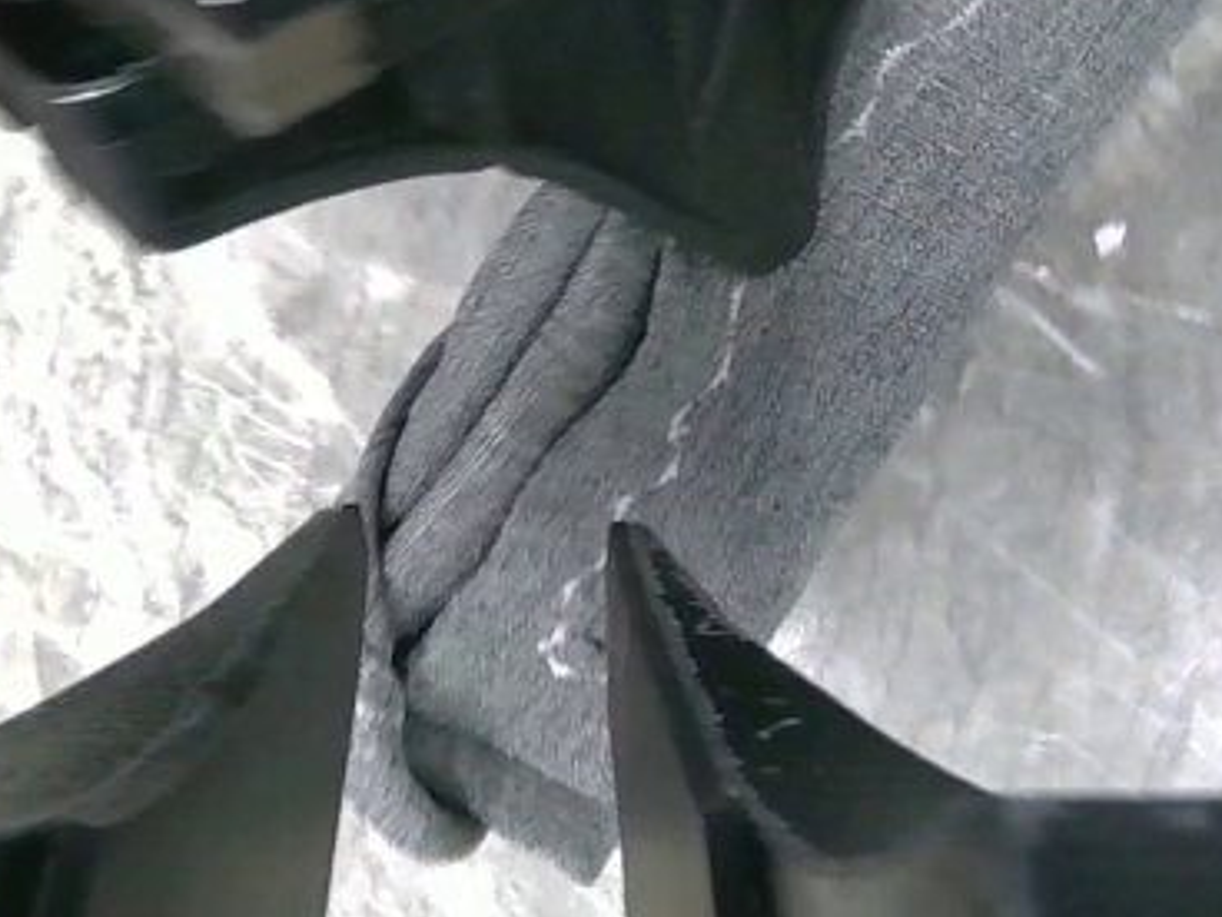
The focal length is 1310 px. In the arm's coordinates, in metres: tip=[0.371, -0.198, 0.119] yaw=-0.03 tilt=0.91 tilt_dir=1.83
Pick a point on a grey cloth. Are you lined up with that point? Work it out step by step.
Grey cloth: pixel (612, 380)
Where the gripper would land if it went straight down: (628, 505)
Offset right in the picture ≈ -0.003 m
Offset up in the picture ≈ 0.019 m
Picture right, in the arm's axes = (cos(yaw), sin(yaw)) = (cos(-0.03), sin(-0.03)) = (1.000, -0.030)
Picture up, in the arm's axes = (-sin(yaw), cos(yaw)) = (0.030, 1.000)
Move = offset right · picture right + offset up · picture up = -0.003 · (1.000, -0.030) + 0.019 · (0.030, 1.000) = (-0.002, 0.019) m
Target = tip + move = (0.371, -0.198) + (-0.002, 0.019) = (0.369, -0.179) m
Distance to move = √((-0.002)² + 0.019²) = 0.019 m
Lined up (within 0.02 m)? 0.019 < 0.02, so yes
